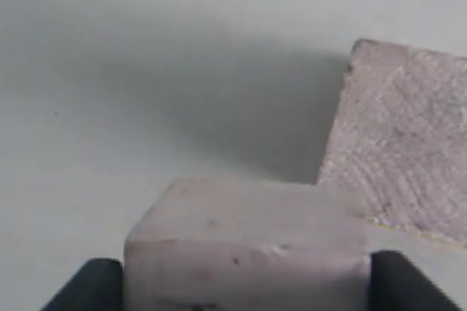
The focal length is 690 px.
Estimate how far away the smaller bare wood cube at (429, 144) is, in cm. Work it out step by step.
True size ≈ 4.8 cm
Endpoints: (406, 230), (453, 57)
Apparent size = sqrt((453 - 406)^2 + (230 - 57)^2) = 179 px
Depth = focal length * true size / apparent size = 690 * 4.8 / 179 = 18.5 cm
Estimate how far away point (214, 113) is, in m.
0.408
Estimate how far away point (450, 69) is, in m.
0.185
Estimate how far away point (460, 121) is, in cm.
18.4
